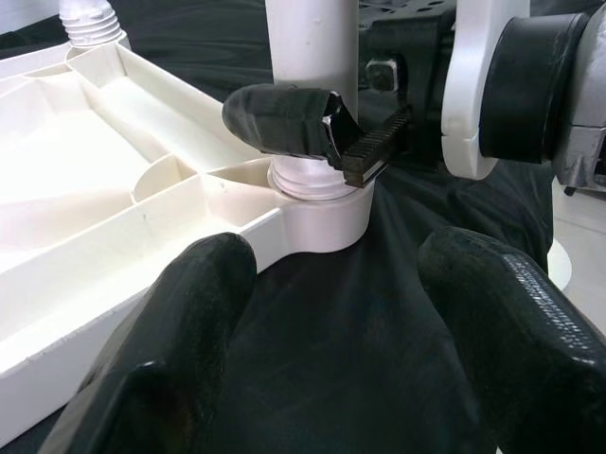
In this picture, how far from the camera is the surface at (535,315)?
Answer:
6.0 cm.
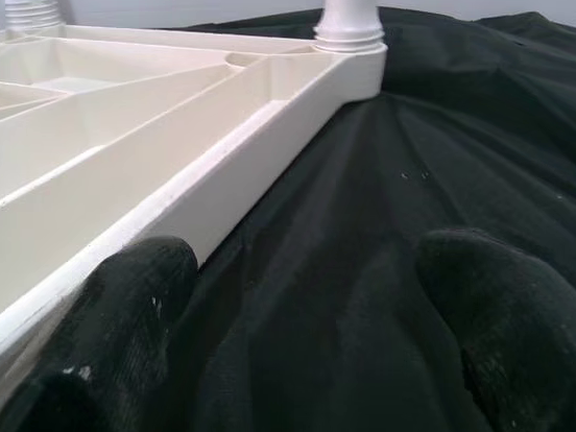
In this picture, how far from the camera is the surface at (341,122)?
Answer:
27.8 cm.
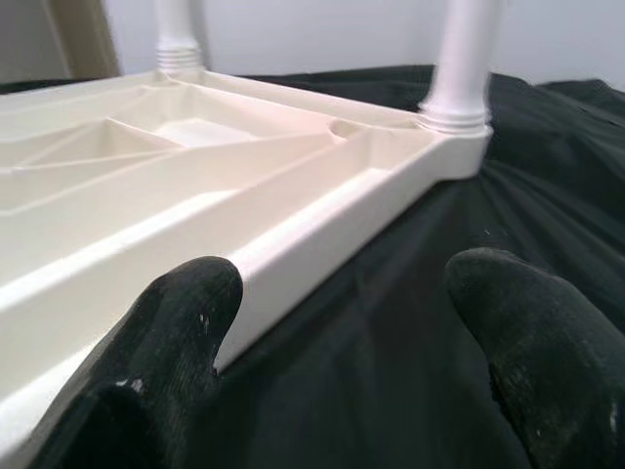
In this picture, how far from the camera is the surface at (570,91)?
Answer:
48.2 cm.
